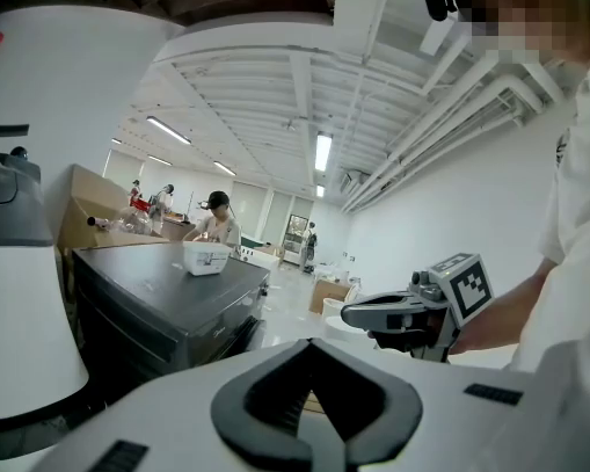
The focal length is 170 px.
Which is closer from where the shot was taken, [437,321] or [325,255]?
[437,321]

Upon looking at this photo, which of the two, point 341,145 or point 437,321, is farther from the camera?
point 341,145

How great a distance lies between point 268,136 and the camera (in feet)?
10.077

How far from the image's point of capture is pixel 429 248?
1.425 metres

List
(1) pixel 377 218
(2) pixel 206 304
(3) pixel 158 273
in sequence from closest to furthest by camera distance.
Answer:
(2) pixel 206 304
(3) pixel 158 273
(1) pixel 377 218

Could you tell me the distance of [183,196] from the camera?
473.4cm

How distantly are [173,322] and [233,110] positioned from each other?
10.186 ft

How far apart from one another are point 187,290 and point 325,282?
108.19 inches

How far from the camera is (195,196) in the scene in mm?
4739

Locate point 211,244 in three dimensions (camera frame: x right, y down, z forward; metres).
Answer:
(-0.294, 0.026, 0.588)

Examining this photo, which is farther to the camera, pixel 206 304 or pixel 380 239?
pixel 380 239

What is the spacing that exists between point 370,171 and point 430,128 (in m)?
2.006

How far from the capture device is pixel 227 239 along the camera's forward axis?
1591 millimetres

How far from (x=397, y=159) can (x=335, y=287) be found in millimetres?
2181

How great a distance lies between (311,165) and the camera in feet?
11.236

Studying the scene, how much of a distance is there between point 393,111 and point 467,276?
2.127 meters

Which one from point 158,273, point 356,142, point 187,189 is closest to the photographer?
point 158,273

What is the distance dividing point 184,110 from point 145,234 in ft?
10.076

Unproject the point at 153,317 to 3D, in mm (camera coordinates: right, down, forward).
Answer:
(-278, 151, 269)

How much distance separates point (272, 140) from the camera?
3202 mm

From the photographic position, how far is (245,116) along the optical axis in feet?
8.461

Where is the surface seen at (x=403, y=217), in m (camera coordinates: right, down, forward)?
(1.488, -0.276, 2.149)

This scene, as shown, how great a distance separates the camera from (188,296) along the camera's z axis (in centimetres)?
38.2
